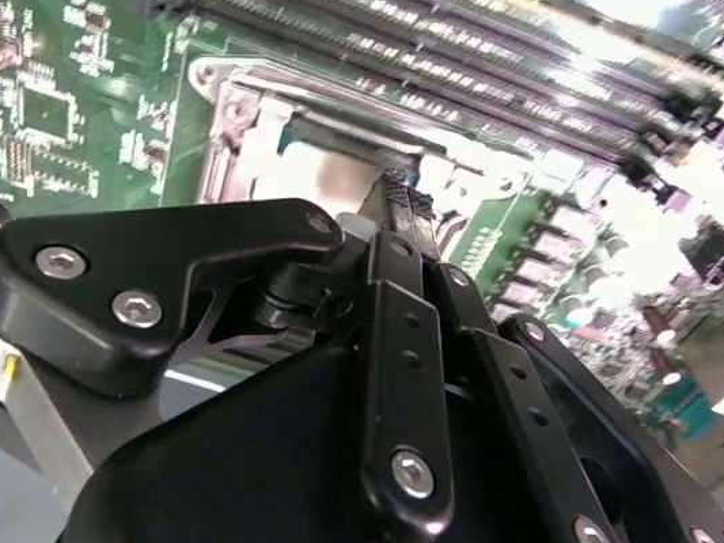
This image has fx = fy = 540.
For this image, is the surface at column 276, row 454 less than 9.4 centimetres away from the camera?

yes

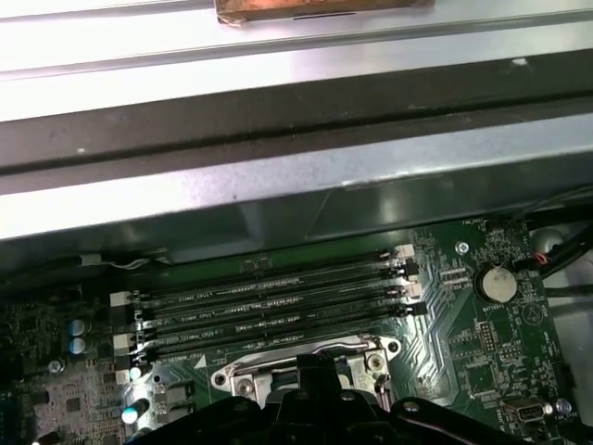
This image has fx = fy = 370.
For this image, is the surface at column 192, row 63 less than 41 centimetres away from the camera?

yes

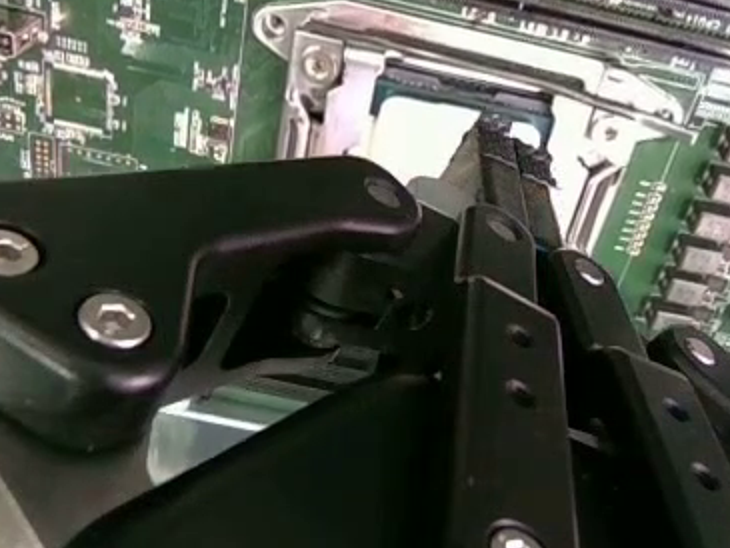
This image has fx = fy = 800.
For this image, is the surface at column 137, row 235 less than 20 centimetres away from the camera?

yes

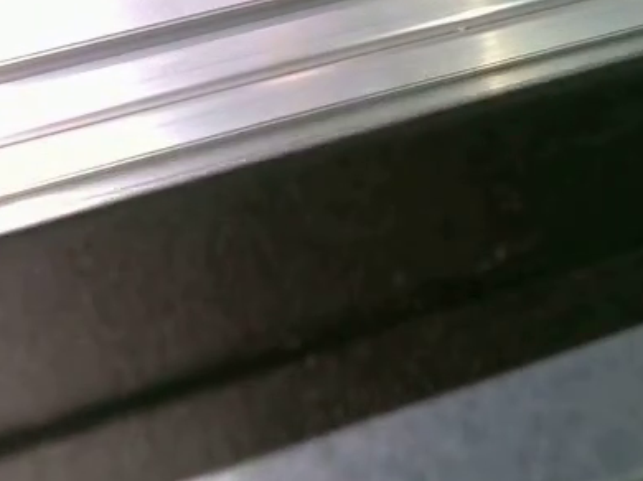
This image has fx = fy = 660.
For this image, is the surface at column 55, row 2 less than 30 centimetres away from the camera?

yes

